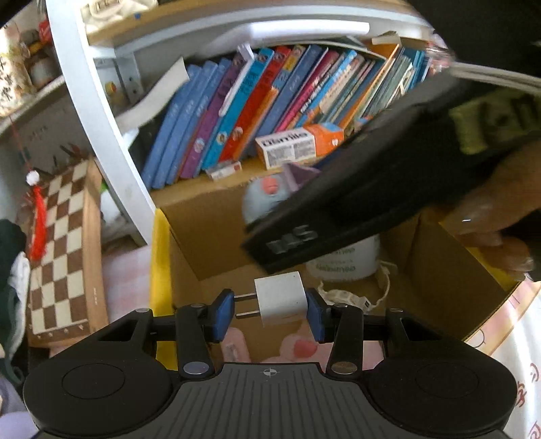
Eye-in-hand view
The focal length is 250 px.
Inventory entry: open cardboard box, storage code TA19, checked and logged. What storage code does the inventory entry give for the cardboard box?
The storage code given for the cardboard box is TA19.
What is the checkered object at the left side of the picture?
It is a wooden chessboard.
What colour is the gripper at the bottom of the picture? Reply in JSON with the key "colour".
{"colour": "black"}
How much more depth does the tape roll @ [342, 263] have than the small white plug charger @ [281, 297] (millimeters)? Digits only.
90
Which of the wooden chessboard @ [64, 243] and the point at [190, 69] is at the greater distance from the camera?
point at [190, 69]
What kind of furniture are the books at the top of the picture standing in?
They are standing in a shelving unit.
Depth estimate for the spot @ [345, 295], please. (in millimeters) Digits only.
205
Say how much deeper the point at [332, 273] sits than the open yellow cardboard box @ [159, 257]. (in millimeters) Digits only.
47
